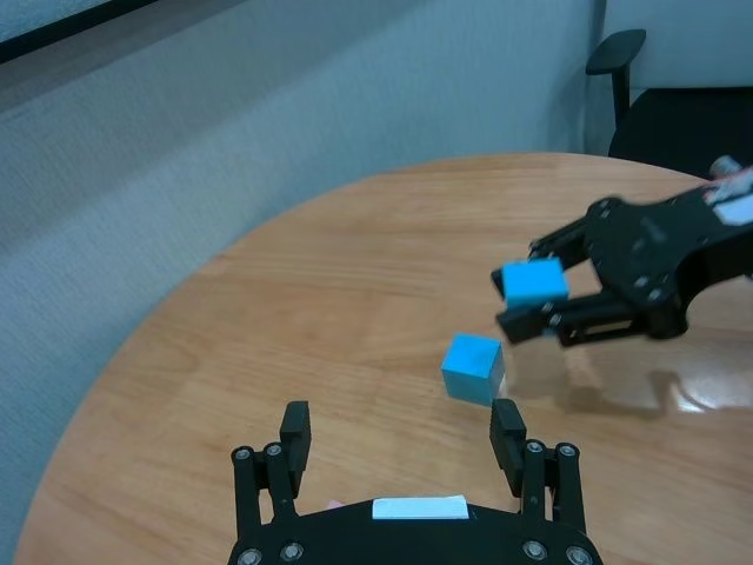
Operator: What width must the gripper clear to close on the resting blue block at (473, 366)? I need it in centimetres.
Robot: Around 4.0 centimetres.
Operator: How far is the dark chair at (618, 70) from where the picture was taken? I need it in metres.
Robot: Around 0.990 metres.
